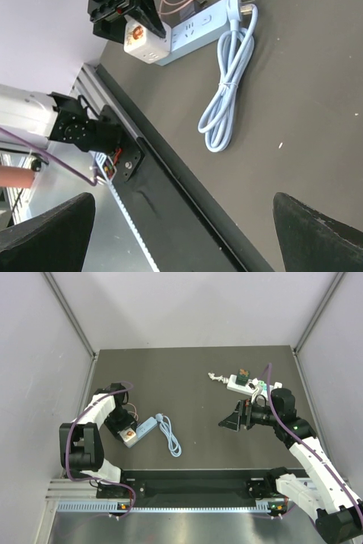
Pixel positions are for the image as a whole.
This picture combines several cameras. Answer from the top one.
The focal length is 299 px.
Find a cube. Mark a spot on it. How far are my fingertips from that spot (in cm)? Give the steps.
Where the fingertips would meet: at (183, 198), depth ≈ 14.9 cm
Cube: at (144, 40), depth ≈ 46.4 cm
Ahead = object depth - fingertip depth = 46.4 - 14.9 = 31.5 cm
Right of the fingertips ≈ -6.8 cm
Down from the fingertips ≈ -20.4 cm
Distance = √(ahead² + right² + down²) = √(31.5² + (-6.8)² + (-20.4)²) = 38.1 cm
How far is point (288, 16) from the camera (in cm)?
38.4
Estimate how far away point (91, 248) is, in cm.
62.6
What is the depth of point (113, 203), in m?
0.592
